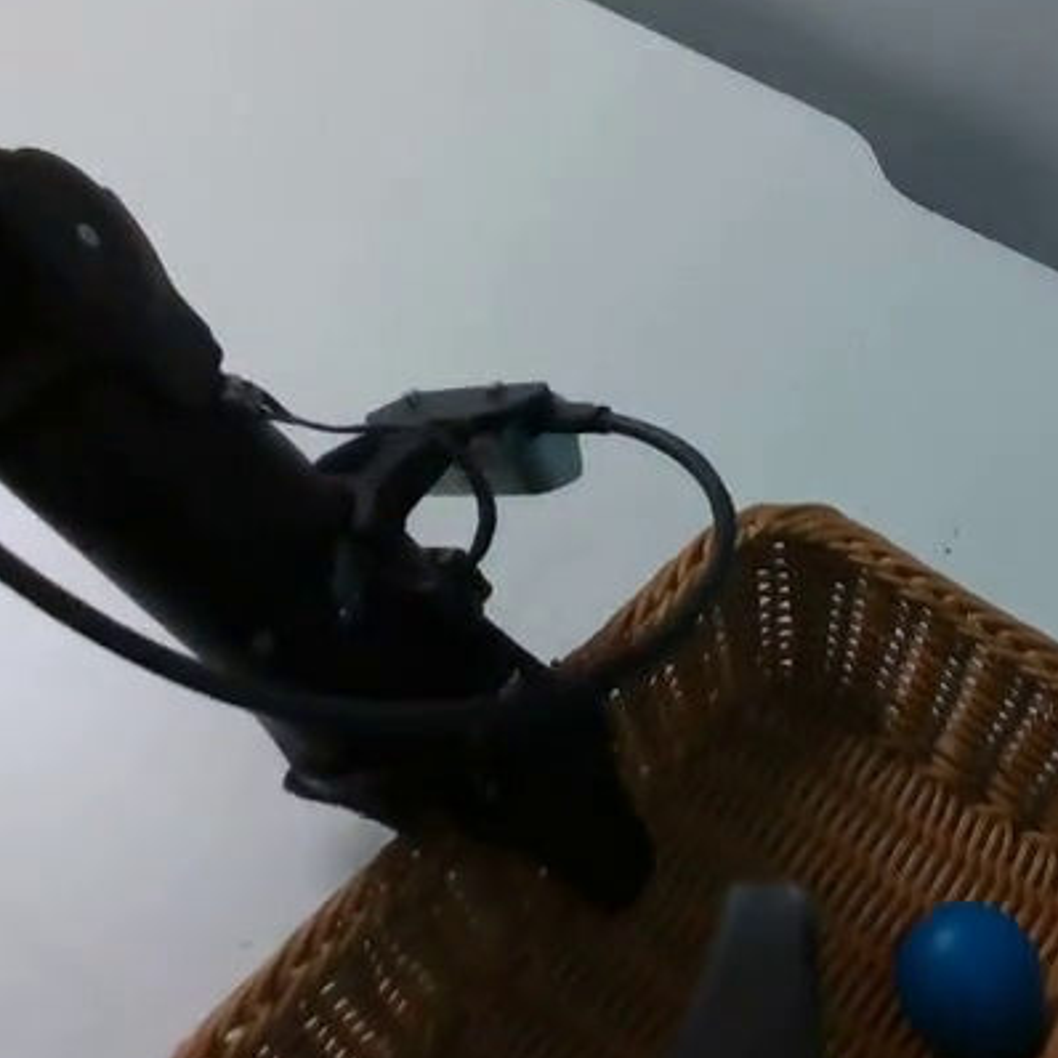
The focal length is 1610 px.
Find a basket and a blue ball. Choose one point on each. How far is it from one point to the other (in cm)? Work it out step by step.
Basket: at (865, 737), depth ~ 57.0 cm
Blue ball: at (971, 982), depth ~ 47.4 cm
Difference in the image plane ~ 6.5 cm
Depth difference = 57.0 - 47.4 = 9.6 cm
Distance = sqrt(difference in the image plane**2 + depth difference**2) = sqrt(6.5**2 + 9.6**2) = 11.6 cm
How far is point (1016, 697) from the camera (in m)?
0.533
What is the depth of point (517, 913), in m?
0.510
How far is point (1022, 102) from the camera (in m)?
0.781
